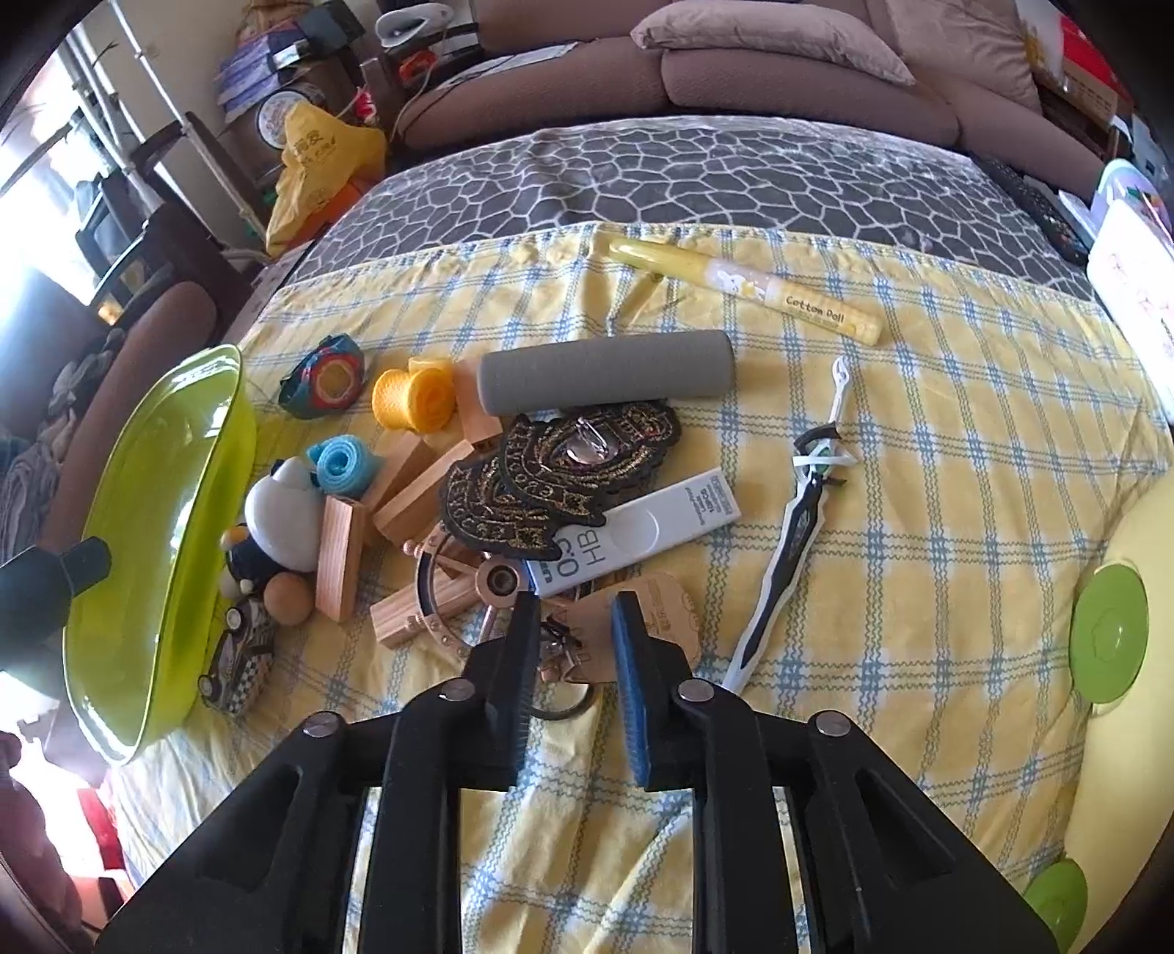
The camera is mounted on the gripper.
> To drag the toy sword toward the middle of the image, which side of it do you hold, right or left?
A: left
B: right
A
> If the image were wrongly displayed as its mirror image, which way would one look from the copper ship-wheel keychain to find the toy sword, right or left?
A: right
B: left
B
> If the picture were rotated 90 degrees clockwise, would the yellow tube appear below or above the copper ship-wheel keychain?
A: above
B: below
B
